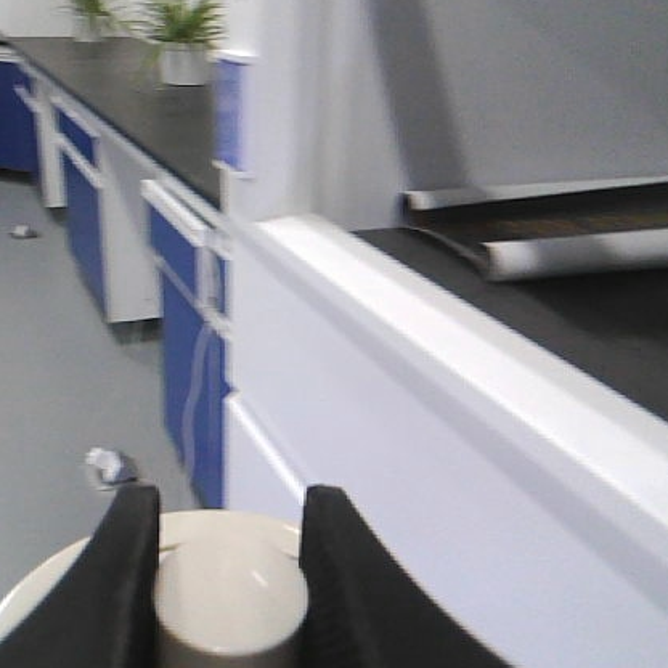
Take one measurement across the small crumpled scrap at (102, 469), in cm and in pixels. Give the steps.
Actual size ~ 10.3 cm
Edges: (87, 477), (128, 458)
Size in the image = sqrt((128 - 87)**2 + (477 - 458)**2) = 45 px
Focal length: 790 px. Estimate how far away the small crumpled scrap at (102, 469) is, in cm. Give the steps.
Depth = focal length * actual size / size in the image = 790 * 10.3 / 45 = 180.8 cm
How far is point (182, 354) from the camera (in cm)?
160.7
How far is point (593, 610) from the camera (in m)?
0.413
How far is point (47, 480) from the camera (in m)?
1.809
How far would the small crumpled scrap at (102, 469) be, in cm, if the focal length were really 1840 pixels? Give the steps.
Depth = focal length * actual size / size in the image = 1840 * 10.3 / 45 = 421.2 cm
